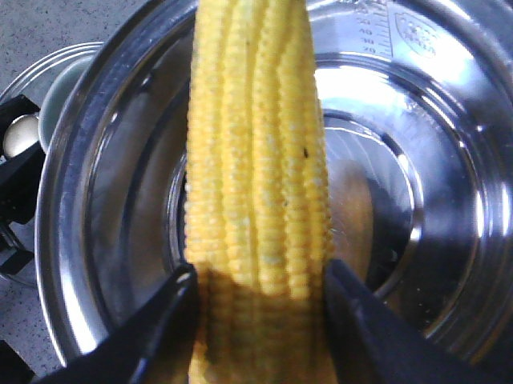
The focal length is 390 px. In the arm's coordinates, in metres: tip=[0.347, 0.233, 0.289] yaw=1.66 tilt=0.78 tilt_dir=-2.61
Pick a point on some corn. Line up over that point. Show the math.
Corn: at (256, 161)
Going straight down, the gripper lands at: (261, 290)
Error right in the picture ≈ 0.007 m
Error up in the picture ≈ 0.035 m
Picture right, in the arm's axes = (cos(yaw), sin(yaw)) = (cos(1.66), sin(1.66)) = (-0.089, 0.996)
Picture up, in the arm's axes = (-sin(yaw), cos(yaw)) = (-0.996, -0.089)
Move = error right × picture right + error up × picture up = 0.007 × (-0.089, 0.996) + 0.035 × (-0.996, -0.089) = (-0.035, 0.004) m
New position = tip + move = (0.347, 0.233) + (-0.035, 0.004) = (0.312, 0.237) m
Length of the move = √((-0.035)² + 0.004²) = 0.035 m
Lined up before moving (within 0.02 m)? 0.035 ≥ 0.02, so no
